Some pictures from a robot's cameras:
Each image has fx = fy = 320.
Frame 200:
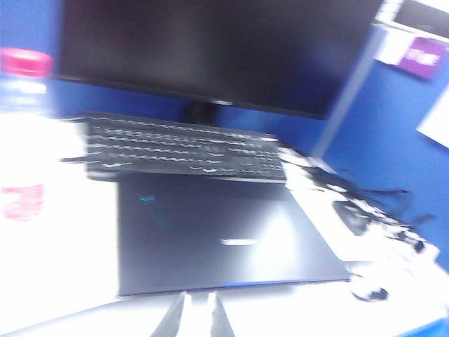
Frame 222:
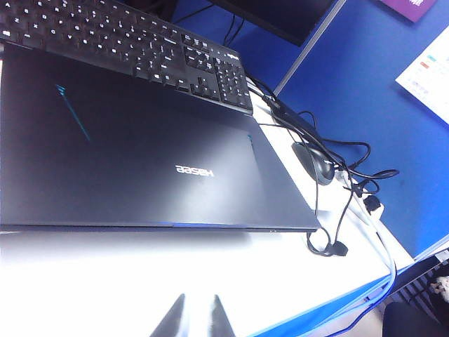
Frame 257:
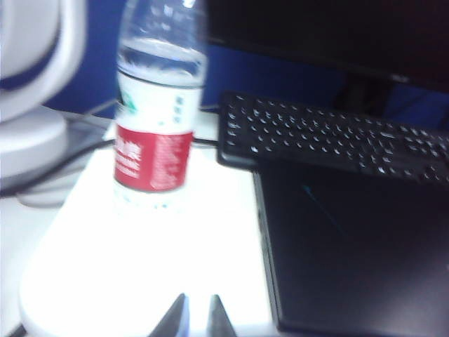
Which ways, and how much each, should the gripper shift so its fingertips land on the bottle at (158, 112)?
1.8 inches left, 0.1 inches up, 6.2 inches forward
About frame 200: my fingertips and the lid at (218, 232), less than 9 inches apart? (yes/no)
no
